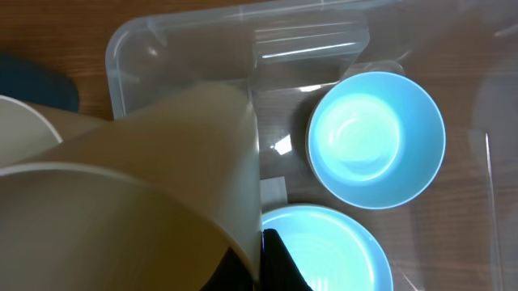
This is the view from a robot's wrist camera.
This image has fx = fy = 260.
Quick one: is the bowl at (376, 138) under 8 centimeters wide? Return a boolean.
false
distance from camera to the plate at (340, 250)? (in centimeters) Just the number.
29.2
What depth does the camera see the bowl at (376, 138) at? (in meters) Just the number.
0.263
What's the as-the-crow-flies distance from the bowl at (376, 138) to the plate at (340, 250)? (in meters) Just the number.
0.131
